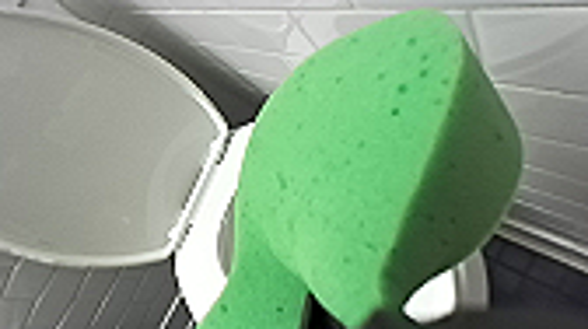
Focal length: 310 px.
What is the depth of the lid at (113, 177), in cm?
49.8
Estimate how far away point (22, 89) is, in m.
0.420
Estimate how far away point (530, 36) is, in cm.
23.1
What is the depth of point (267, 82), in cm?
60.6
